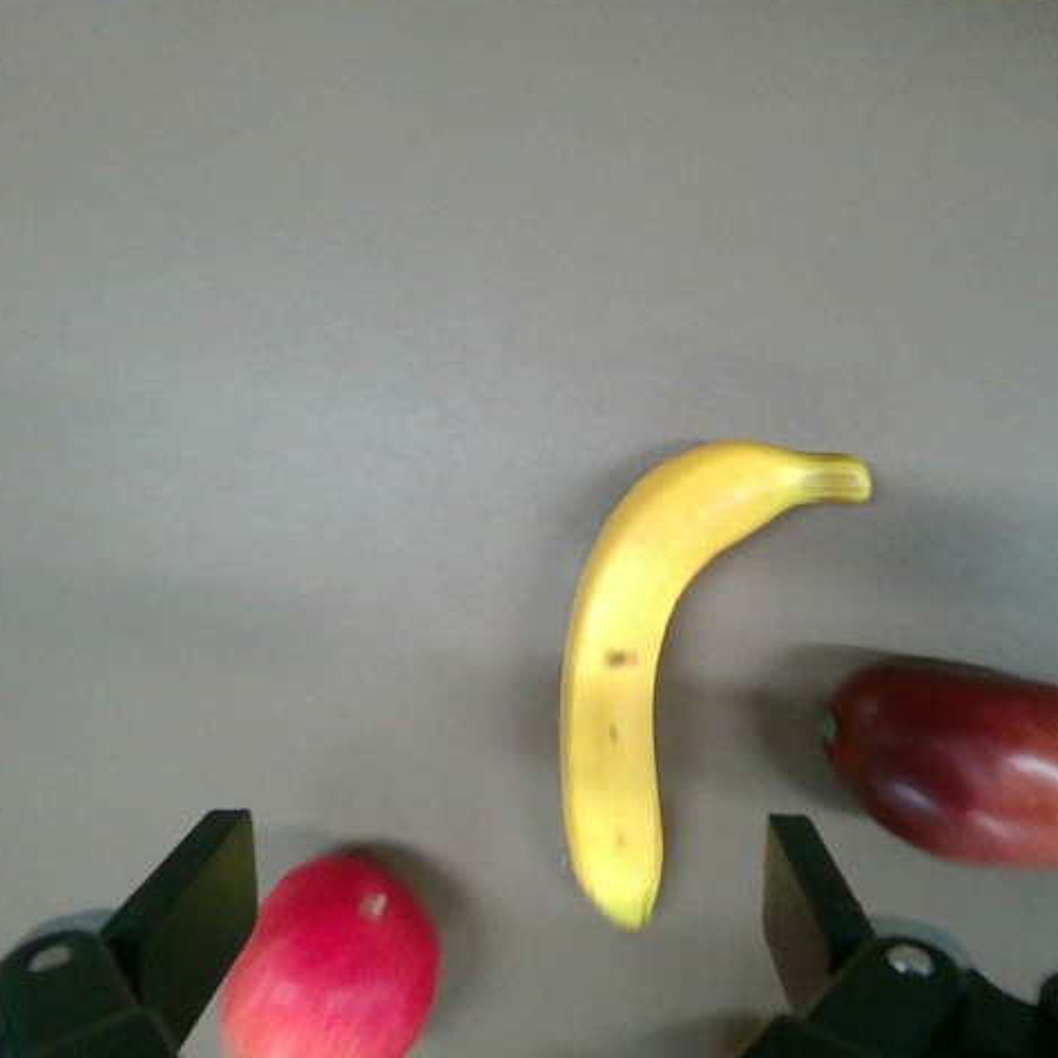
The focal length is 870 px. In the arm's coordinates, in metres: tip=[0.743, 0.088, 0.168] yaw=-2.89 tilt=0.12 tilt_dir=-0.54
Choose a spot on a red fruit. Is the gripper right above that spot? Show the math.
Red fruit: pixel (335, 967)
Spot straight below the gripper: (568, 707)
Offset right in the image ~ -0.079 m
Offset up in the image ~ -0.083 m
Image right, in the arm's axes = (cos(yaw), sin(yaw)) = (cos(-2.89), sin(-2.89)) = (-0.969, -0.249)
Image up, in the arm's axes = (-sin(yaw), cos(yaw)) = (0.249, -0.969)
Move = offset right * image right + offset up * image up = -0.079 * (-0.969, -0.249) + (-0.083) * (0.249, -0.969) = (0.056, 0.100) m
New position = tip + move = (0.743, 0.088) + (0.056, 0.100) = (0.799, 0.188) m
Length of the move = sqrt(0.056**2 + 0.100**2) = 0.115 m
Lined up (within 0.02 m)? 0.115 >= 0.02, so no
